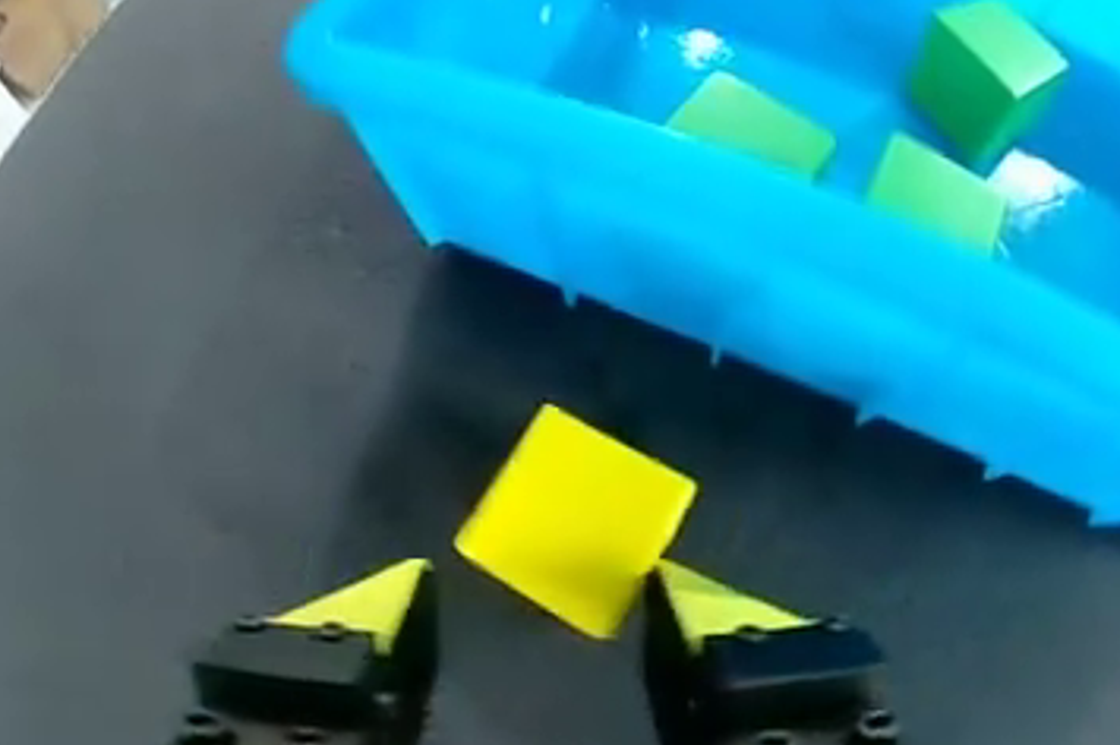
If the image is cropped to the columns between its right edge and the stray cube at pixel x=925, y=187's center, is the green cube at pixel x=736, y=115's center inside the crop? No.
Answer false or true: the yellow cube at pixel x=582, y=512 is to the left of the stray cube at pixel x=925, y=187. True.
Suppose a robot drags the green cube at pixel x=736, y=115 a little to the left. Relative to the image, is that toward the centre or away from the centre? Toward the centre.
